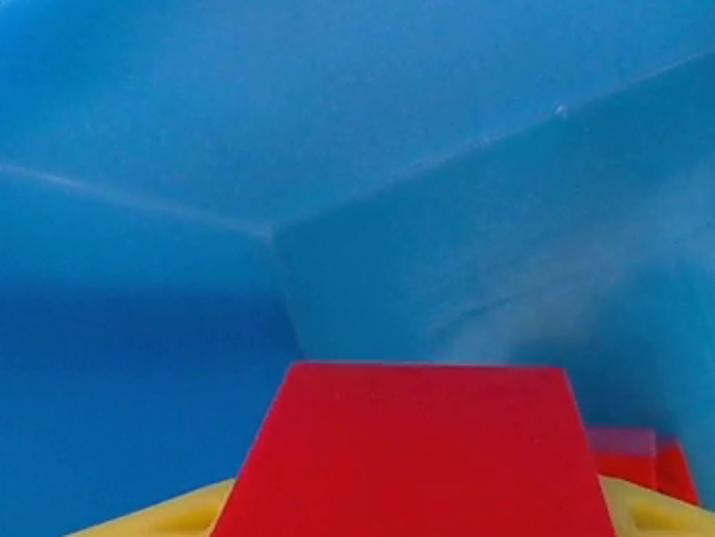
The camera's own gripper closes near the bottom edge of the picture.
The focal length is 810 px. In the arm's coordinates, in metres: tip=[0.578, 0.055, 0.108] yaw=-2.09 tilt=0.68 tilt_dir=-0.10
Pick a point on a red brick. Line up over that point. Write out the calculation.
Red brick: at (416, 519)
Spot straight below the gripper: (427, 515)
Error right in the picture ≈ 0.007 m
Error up in the picture ≈ 0.005 m
Picture right, in the arm's axes = (cos(yaw), sin(yaw)) = (cos(-2.09), sin(-2.09)) = (-0.496, -0.868)
Picture up, in the arm's axes = (-sin(yaw), cos(yaw)) = (0.868, -0.496)
Move = error right * picture right + error up * picture up = 0.007 * (-0.496, -0.868) + 0.005 * (0.868, -0.496) = (0.001, -0.009) m
Goal = tip + move = (0.578, 0.055) + (0.001, -0.009) = (0.579, 0.046) m
Distance to move = sqrt(0.001^2 + (-0.009)^2) = 0.009 m
Lined up to begin with (within 0.02 m)? 0.009 < 0.02, so yes
